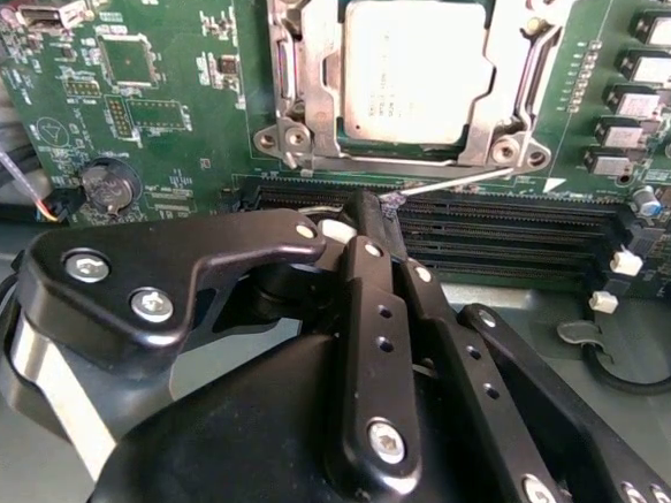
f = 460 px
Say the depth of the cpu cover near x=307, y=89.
Approximately 14.2 centimeters.

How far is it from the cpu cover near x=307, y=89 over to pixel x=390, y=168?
Approximately 4.0 centimeters.

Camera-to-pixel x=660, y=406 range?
Approximately 16.0 centimeters.

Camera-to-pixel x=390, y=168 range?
Approximately 16.1 centimeters.

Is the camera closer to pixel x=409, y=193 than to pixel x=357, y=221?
No.

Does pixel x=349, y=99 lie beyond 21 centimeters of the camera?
No.

